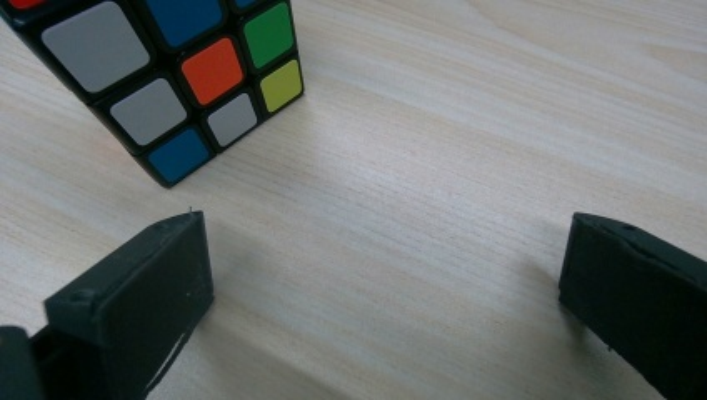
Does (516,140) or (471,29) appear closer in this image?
(516,140)

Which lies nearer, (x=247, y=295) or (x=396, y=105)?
(x=247, y=295)

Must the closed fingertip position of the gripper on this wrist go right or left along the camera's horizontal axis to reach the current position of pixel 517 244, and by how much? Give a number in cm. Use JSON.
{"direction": "right", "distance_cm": 3.8}

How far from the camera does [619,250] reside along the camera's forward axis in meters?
0.067

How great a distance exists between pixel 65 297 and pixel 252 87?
74mm

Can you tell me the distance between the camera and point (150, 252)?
0.206 feet

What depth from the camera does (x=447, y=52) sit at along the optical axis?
137mm

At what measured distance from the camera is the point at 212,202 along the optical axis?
10.8 centimetres

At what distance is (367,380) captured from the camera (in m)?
0.086

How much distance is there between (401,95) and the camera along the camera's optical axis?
0.418 ft

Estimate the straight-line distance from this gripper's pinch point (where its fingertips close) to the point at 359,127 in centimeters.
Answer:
3.2

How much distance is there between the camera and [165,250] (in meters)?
0.065

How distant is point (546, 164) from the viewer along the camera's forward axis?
11.4 cm

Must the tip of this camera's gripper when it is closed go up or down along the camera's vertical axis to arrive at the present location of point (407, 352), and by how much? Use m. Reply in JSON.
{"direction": "down", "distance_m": 0.031}

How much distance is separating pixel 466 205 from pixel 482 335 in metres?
0.037

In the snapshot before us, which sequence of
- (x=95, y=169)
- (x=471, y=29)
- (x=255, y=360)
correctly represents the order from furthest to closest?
(x=471, y=29) > (x=95, y=169) > (x=255, y=360)

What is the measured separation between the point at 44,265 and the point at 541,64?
17.4cm

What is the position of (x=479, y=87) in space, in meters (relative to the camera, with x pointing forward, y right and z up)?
(0.129, 0.045, 0.040)

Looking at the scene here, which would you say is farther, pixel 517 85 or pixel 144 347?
pixel 517 85

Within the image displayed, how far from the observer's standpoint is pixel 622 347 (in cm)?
6.9

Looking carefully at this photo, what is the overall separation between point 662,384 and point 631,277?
0.018m

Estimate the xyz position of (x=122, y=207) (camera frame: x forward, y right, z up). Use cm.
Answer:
(10.7, -6.9, -0.2)

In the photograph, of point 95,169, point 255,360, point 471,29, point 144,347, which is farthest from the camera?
point 471,29

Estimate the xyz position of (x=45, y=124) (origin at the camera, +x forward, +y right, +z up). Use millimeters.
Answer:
(121, -104, 25)

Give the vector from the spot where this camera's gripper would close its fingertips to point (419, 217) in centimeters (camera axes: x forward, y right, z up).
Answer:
(-0.7, 1.1, 0.1)

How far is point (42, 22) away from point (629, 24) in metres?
0.189

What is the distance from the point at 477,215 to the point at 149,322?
0.281 feet
